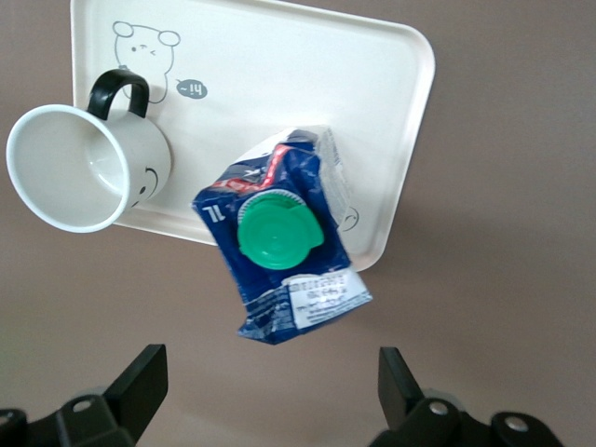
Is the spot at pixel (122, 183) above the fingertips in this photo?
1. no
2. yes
2.
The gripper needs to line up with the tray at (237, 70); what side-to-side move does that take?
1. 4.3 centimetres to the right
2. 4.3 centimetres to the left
2.
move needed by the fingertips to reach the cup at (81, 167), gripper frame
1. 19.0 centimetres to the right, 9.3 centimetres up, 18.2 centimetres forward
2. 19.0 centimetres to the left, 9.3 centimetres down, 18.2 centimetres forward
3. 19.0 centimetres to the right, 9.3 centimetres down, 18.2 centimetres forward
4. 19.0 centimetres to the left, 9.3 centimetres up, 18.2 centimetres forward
4.
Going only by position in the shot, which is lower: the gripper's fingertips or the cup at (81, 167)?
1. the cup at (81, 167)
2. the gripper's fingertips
2.
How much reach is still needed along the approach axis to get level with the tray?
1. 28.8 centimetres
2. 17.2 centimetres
2.
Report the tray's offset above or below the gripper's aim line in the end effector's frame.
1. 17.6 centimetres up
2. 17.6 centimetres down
1.
